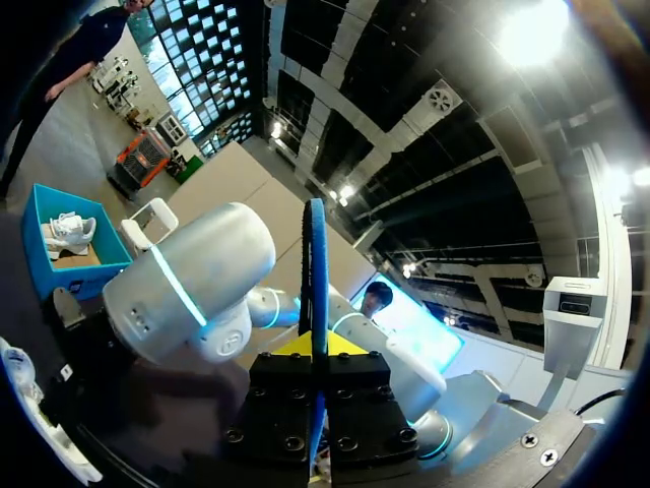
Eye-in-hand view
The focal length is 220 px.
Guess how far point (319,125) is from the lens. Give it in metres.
Somewhere near 6.53 m.

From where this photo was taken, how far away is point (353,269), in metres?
Around 2.10 m.

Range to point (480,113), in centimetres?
Its depth is about 284 cm.

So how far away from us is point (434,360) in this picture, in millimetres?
About 1377 mm from the camera.

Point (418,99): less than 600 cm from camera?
yes

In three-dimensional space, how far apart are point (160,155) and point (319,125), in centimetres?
It comes to 553 cm.

